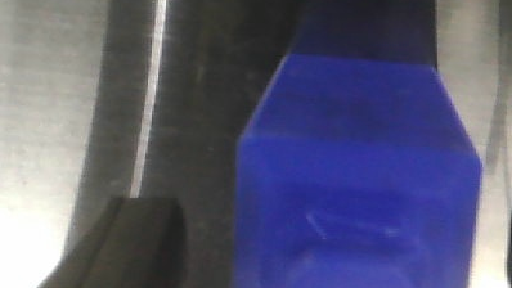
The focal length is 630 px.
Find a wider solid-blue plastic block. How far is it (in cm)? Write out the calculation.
Location: (360, 167)
Edges: (237, 209), (473, 229)
Apparent size = sqrt((473 - 237)^2 + (229 - 209)^2) = 237 px
Real size: about 4.4 cm
Distance = focal length * real size / apparent size = 630 * 4.4 / 237 = 11.7 cm
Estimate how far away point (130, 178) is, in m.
0.196
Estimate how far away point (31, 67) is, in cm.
18.9
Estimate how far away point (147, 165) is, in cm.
19.5
